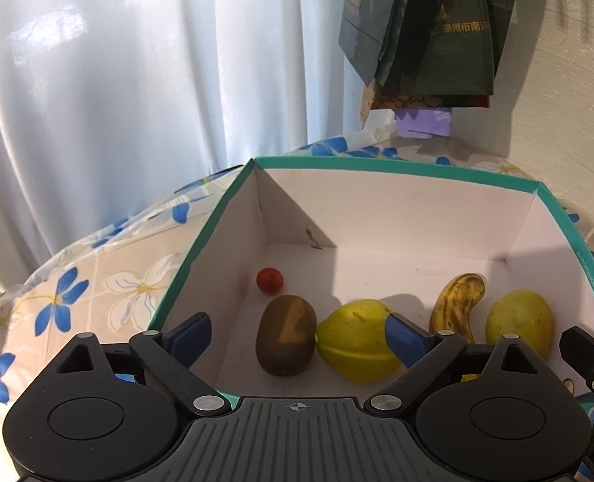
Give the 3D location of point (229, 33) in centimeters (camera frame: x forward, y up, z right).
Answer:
(35.8, 30.7, -10.0)

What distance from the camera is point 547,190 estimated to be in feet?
0.668

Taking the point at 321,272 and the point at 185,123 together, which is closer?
the point at 321,272

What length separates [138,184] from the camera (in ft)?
1.415

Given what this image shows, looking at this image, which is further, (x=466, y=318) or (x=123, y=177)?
(x=123, y=177)

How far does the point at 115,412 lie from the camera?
0.050 meters

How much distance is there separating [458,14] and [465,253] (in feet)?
0.873

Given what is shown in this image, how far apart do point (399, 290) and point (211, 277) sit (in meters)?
0.174

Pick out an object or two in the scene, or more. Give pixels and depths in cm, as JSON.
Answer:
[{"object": "yellow pear", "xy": [521, 322], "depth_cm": 17.6}, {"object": "small red tomato", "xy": [270, 280], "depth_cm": 27.3}, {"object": "yellow fruit", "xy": [356, 340], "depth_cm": 18.5}, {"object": "spotted banana", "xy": [457, 304], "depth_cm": 21.7}, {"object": "brown kiwi", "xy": [286, 340], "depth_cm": 20.6}, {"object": "white curtain", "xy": [115, 119], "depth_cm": 35.1}]

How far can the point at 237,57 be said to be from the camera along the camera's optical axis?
0.389m

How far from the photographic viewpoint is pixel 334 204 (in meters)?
0.287

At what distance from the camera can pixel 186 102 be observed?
0.397 m

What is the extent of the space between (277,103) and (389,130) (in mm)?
206

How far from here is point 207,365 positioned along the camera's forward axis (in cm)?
20.7

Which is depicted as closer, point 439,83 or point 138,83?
point 439,83

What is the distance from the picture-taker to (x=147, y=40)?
12.11 inches

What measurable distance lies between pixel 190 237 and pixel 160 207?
10.8 cm

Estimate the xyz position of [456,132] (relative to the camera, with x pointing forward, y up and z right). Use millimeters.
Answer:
(516, 220, 321)
